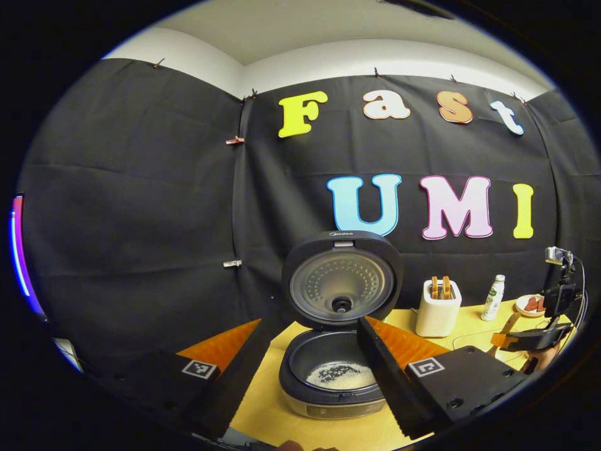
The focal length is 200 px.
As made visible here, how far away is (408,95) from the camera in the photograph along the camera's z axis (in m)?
0.716

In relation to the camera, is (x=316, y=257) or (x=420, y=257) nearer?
(x=316, y=257)

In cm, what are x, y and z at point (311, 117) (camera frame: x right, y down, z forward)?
(5.0, -65.3, 92.3)

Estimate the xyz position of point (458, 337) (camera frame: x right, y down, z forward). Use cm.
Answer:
(51.5, 42.0, 40.0)

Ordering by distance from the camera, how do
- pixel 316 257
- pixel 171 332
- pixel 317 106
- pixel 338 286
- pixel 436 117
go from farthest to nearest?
pixel 317 106 → pixel 436 117 → pixel 171 332 → pixel 338 286 → pixel 316 257

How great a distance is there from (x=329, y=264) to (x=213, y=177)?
0.815 meters

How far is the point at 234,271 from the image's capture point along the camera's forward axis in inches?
39.36

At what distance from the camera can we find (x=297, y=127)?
3.125 feet

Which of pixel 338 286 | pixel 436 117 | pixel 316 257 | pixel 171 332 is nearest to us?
pixel 316 257

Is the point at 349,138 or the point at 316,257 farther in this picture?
the point at 349,138

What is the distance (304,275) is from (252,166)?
872 mm

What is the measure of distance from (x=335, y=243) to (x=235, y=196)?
840 mm

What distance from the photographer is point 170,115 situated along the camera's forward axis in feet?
2.068

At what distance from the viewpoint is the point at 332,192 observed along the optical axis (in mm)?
898

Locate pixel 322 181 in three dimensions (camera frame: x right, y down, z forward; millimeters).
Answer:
(103, -232, 913)

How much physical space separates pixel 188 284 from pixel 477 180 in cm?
138.9

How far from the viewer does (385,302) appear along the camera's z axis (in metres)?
0.376

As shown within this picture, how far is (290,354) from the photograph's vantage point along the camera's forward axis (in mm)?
325

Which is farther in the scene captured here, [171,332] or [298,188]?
[298,188]

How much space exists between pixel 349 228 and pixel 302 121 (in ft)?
2.245

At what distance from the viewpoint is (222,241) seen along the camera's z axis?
95.0 cm

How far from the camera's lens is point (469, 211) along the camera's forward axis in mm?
648

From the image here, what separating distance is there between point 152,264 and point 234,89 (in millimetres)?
1329
